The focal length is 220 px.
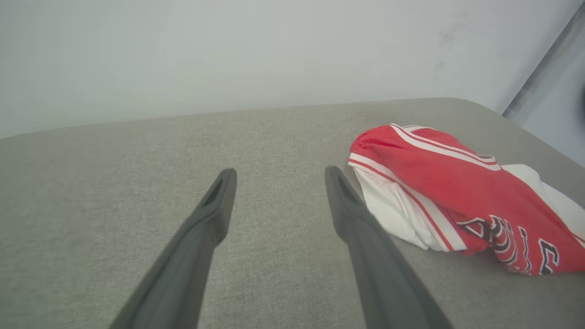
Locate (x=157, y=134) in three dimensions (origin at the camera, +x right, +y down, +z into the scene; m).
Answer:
(-0.214, -0.036, 0.357)

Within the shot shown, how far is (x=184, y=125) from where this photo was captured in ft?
1.258

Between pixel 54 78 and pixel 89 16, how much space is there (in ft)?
0.538

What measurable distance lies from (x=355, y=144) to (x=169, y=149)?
0.258 m

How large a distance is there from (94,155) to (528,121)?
4.837ft

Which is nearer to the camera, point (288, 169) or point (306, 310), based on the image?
point (306, 310)

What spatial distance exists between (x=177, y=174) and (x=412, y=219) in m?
0.279

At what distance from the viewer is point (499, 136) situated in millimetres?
424

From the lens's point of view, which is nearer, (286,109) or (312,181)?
(312,181)

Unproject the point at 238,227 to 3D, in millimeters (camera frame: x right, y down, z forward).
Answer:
(-54, 73, 231)

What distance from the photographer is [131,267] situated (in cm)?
19.5

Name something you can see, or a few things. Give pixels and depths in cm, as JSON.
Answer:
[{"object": "garment", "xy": [457, 183], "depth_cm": 21.0}]

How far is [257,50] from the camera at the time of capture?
0.532 meters

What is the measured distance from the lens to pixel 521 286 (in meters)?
0.212

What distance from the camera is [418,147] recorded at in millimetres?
255

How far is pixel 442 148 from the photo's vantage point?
248 mm

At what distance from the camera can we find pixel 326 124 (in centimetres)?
39.7

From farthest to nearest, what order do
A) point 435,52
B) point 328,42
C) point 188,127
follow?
point 435,52 > point 328,42 > point 188,127
